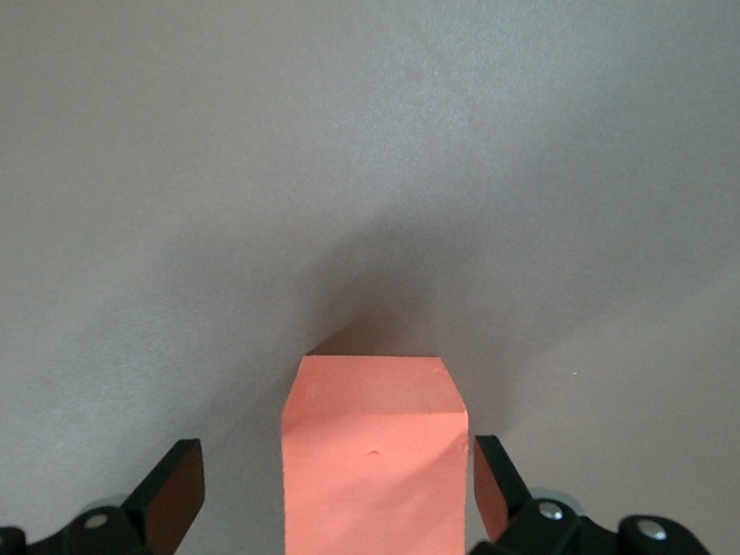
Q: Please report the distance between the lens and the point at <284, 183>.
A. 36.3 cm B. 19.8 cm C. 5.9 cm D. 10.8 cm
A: B
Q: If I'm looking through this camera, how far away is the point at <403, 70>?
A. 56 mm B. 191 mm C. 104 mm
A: B
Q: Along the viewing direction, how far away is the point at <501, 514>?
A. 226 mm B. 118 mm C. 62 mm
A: B
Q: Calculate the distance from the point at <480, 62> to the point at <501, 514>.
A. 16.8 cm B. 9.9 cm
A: A
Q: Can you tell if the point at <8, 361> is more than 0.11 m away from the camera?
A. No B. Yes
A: B
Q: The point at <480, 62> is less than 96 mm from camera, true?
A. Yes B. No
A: B
